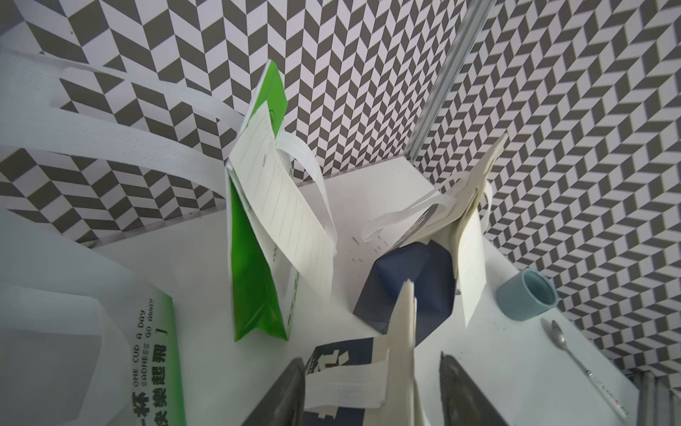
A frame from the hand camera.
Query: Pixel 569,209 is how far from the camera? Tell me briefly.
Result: It's 49.1 centimetres away.
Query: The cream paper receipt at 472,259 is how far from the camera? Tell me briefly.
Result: It's 21.7 centimetres away.
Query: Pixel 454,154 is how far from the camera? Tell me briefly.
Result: It's 63.4 centimetres away.
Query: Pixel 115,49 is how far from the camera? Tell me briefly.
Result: It's 23.1 centimetres away.
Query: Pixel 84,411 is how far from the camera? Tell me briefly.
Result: It's 14.0 centimetres away.
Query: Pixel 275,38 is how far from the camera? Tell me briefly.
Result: It's 30.4 centimetres away.
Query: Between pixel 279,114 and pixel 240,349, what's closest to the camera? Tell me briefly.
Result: The closer one is pixel 279,114.
